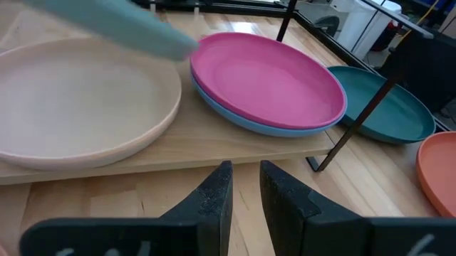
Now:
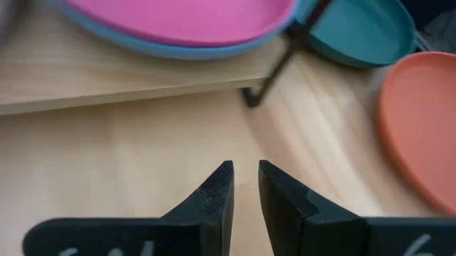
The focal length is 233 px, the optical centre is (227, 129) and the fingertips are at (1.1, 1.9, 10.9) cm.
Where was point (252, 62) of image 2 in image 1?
[319, 141]
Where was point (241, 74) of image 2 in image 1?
[312, 147]
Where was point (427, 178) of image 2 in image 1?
out of view
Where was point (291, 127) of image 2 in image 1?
[349, 188]
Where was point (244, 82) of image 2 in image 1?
[315, 152]
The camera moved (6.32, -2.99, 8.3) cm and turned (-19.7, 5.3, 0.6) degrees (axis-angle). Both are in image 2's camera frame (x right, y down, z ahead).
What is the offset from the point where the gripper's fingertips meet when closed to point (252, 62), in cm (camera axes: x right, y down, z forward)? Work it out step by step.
In image 1: (319, 141)
Lens distortion: small
With the camera's turn undone = (319, 141) rotated by (19.7, -5.3, -0.6) degrees = (298, 59)
Disparity in x = 298 - 252 = 46 px
Pixels from centre = 298 - 227 = 71 px
Depth = (focal length * move right - pixels from centre * move ahead) / disparity = (233 * 6.32 - 71 * 8.3) / 46 = (1472.56 - 589.3) / 46 = 883.26 / 46 = 19.2 cm
Right of the camera = (x - centre x) * depth / focal length = (252 - 227) * 19.2 / 233 = 2.1 cm
Down from the camera = (y - centre y) * depth / focal length = (62 - 129) * 19.2 / 233 = -5.5 cm
From the fingertips = (right, down, depth) - fingertips = (2.1, -5.5, 19.2) - (1.1, 1.9, 10.9) = (1.0, -7.4, 8.3) cm
Is that point where the fingertips would close? no
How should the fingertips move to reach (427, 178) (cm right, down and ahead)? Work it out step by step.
In image 1: out of view, so can't triangulate
Estimated depth: about 22.7 cm
Right of the camera: about 19.8 cm
Down from the camera: about 4.8 cm
From the fingertips = (right, down, depth) - fingertips = (19.8, 4.8, 22.7) - (1.1, 1.9, 10.9) = (18.7, 2.9, 11.8) cm
Is that point where the fingertips would close? no
